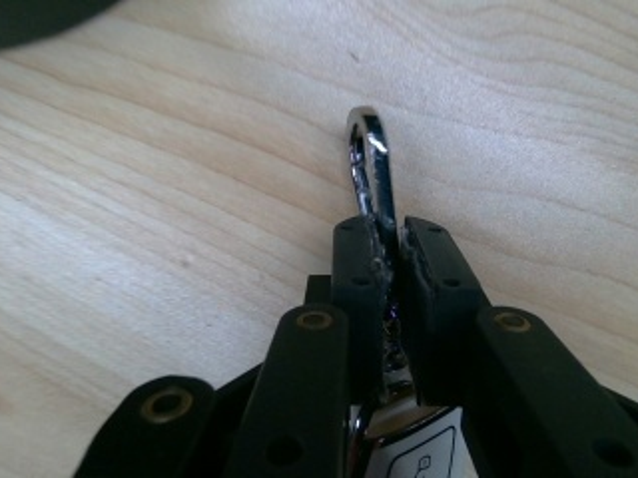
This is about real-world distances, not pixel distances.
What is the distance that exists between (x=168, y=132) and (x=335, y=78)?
4.5 cm

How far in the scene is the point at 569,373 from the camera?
0.059 meters

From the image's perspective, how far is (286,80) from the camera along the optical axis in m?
0.113

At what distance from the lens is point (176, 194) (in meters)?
0.114

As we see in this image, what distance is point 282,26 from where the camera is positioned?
112 millimetres

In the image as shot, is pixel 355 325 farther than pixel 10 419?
No

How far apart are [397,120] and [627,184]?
0.216 feet

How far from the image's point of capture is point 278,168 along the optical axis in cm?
11.4

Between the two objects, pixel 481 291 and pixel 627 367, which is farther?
pixel 627 367

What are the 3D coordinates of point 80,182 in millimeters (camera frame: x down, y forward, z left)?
(-14, 115, 60)

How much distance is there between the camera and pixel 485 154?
112mm

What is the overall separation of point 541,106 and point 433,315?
0.073 m

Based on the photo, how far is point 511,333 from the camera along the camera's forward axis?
6.8cm

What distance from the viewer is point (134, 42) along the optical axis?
11.3 cm

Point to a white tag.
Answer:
[409, 459]

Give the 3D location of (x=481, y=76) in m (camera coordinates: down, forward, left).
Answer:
(-0.043, 0.112, -0.043)

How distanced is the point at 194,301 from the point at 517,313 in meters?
0.079
